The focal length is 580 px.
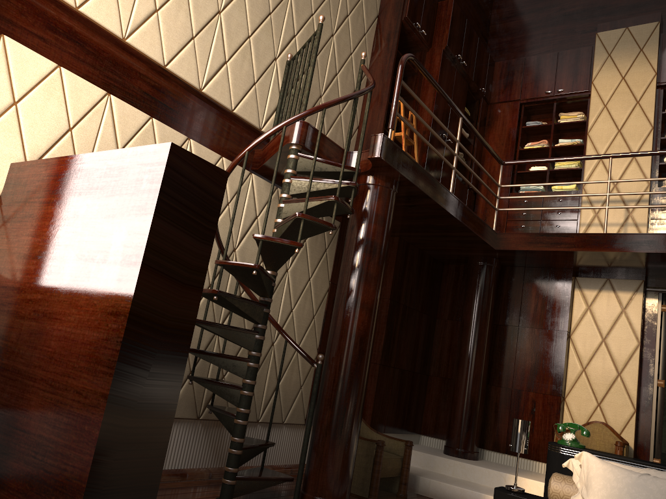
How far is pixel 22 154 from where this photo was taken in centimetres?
288

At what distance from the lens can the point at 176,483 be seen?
11.9 ft

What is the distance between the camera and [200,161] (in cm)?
224

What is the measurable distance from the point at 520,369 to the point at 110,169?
4.50 m

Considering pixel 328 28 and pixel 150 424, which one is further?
pixel 328 28

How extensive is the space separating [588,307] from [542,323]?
17.8 inches

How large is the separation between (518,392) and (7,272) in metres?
4.58

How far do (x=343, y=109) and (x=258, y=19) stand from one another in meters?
1.21

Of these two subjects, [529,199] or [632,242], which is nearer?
[632,242]

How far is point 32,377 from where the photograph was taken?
7.29ft

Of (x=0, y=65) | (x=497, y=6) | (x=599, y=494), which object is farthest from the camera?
(x=497, y=6)

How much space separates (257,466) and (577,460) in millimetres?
2331

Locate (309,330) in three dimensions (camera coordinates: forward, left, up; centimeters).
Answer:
(481, 20, -67)

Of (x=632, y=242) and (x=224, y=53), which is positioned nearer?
(x=224, y=53)

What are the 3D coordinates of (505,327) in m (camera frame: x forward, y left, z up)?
(5.79, -1.73, -0.78)

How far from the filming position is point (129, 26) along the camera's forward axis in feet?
11.0

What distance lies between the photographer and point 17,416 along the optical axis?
2.20 metres

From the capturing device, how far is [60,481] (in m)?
1.96

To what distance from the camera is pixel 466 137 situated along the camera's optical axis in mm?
6494

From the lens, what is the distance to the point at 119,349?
1.97 m

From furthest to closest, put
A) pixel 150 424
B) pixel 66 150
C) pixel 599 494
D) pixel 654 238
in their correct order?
pixel 654 238, pixel 66 150, pixel 599 494, pixel 150 424

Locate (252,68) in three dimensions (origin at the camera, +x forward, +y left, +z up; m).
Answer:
(4.20, 0.59, 1.32)

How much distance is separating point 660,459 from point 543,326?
4.79 feet
